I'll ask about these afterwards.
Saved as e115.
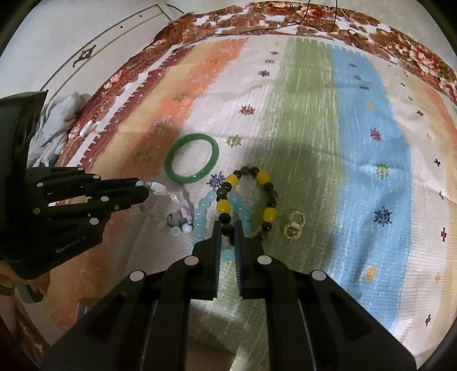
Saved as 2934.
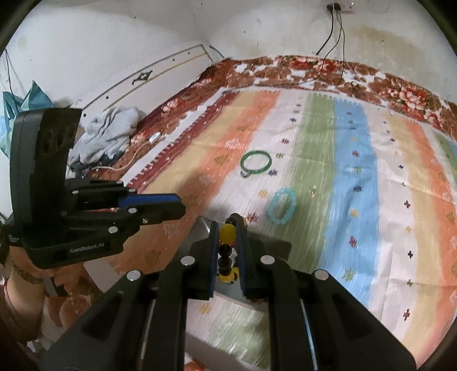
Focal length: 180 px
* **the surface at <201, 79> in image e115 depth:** 12 inches
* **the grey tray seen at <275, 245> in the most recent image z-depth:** 8 inches
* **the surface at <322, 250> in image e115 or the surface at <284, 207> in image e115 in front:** The surface at <322, 250> in image e115
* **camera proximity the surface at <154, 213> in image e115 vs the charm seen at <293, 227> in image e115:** The charm seen at <293, 227> in image e115
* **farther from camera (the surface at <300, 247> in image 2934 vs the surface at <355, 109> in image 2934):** The surface at <355, 109> in image 2934
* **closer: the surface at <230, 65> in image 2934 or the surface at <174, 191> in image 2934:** The surface at <174, 191> in image 2934
